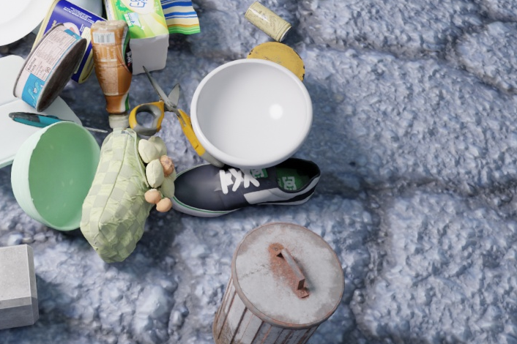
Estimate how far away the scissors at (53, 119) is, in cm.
99.4
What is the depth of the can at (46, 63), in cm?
99.5
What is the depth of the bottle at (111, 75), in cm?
103.3
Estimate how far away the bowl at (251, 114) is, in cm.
99.8
